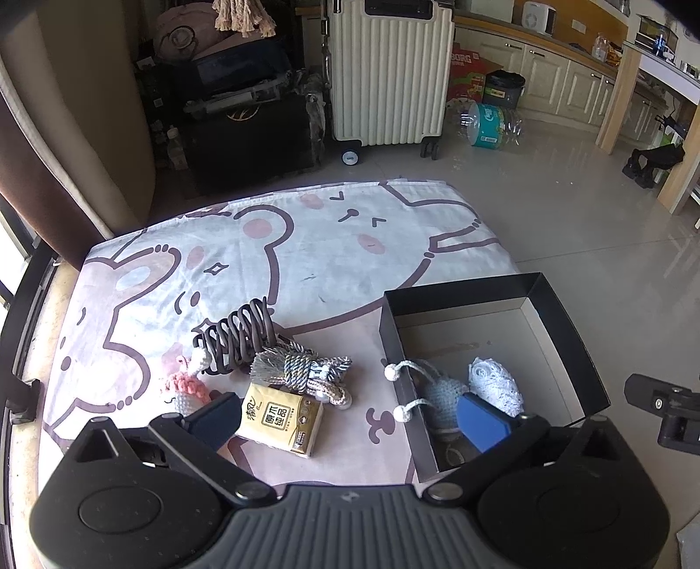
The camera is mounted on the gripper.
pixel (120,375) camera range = 33.3 cm.
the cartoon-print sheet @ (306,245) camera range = 45.0 cm.
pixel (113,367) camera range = 33.9 cm.
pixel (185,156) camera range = 70.6 cm.
